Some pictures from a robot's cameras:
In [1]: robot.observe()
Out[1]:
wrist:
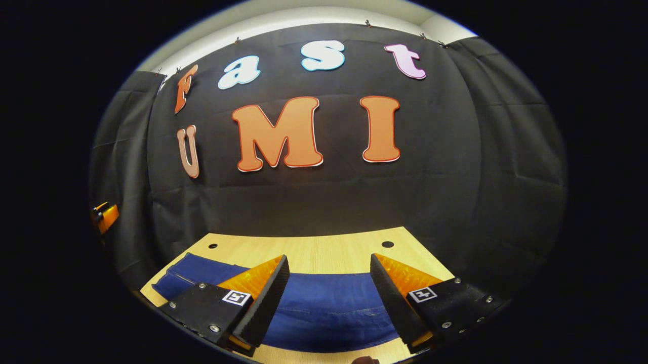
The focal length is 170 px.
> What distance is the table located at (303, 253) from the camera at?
56 cm
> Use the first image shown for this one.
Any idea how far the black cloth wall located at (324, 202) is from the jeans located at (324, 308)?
43 cm
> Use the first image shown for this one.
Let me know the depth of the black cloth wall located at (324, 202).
63 cm
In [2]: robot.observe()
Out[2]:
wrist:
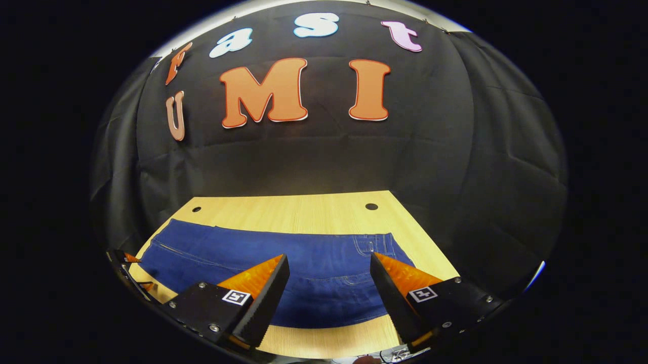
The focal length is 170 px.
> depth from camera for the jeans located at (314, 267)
34 cm
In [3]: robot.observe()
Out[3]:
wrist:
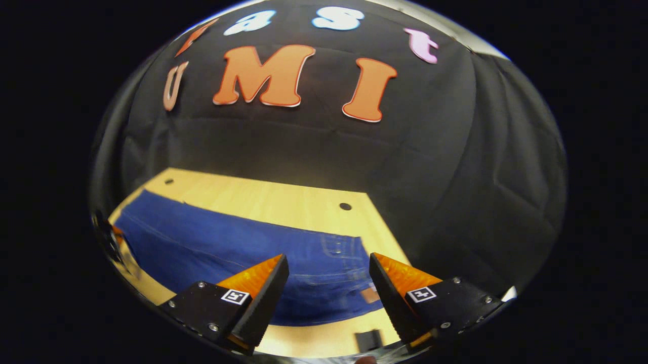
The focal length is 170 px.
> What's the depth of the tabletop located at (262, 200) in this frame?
55 cm
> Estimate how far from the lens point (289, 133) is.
54 cm
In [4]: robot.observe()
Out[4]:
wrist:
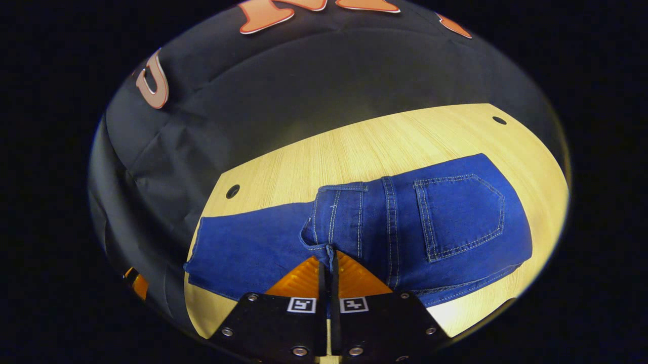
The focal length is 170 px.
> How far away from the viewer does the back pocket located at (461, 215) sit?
13 cm
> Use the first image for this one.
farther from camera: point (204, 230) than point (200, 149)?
Yes
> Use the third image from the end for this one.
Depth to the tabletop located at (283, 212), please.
59 cm
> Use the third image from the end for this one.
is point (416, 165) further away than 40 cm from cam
Yes
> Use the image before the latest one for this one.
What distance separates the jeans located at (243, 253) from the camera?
31 cm
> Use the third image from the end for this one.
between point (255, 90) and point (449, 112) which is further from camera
Point (449, 112)
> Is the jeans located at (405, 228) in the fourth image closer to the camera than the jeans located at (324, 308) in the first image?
Yes
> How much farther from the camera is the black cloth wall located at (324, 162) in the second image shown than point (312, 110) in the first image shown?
13 cm
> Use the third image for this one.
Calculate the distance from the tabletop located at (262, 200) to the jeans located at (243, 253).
26 cm
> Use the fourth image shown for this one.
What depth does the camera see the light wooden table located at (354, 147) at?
35 cm
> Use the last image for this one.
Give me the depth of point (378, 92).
33 cm
